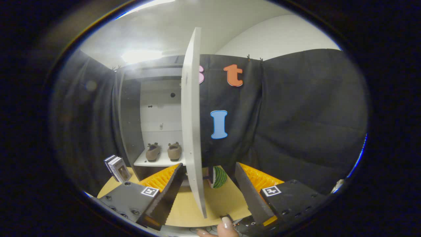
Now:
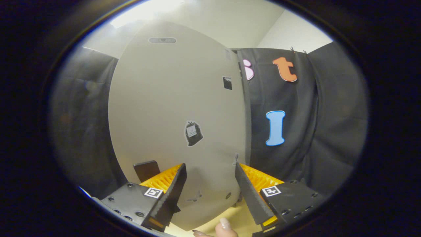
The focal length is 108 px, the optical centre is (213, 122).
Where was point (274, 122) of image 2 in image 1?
[217, 120]
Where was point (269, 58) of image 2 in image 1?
[222, 65]
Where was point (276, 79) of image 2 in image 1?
[223, 84]
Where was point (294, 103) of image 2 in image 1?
[237, 105]
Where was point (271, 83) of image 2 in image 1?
[217, 87]
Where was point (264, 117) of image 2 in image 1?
[209, 115]
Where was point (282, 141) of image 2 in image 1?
[225, 135]
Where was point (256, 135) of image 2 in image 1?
[205, 130]
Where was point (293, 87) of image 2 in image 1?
[238, 91]
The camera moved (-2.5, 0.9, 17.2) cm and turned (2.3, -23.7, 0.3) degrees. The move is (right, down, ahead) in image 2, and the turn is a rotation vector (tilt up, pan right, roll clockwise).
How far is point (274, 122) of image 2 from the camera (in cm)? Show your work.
In image 1: (217, 120)
Lens distortion: too large to triangulate
Estimated depth ~ 72.0 cm
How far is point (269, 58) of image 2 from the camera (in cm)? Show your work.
In image 1: (222, 65)
Lens distortion: too large to triangulate
Estimated depth ~ 65.8 cm
